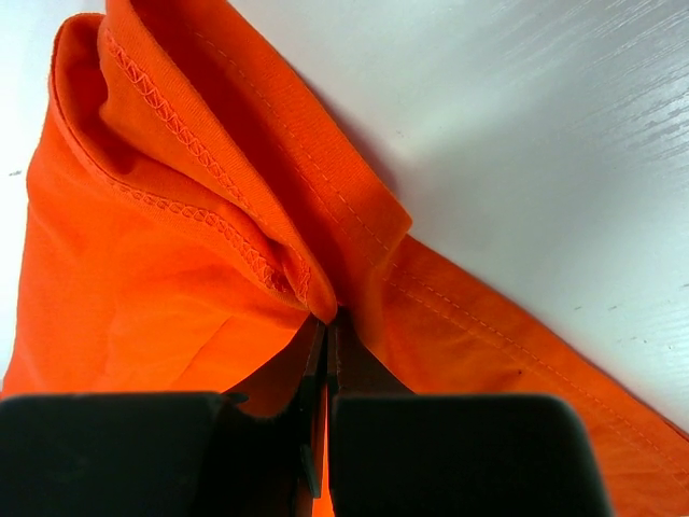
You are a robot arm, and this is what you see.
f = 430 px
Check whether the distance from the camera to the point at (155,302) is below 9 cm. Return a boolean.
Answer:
false
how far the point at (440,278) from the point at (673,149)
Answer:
approx. 7 cm
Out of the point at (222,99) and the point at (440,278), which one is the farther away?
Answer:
the point at (440,278)
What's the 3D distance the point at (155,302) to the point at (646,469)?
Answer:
approx. 21 cm
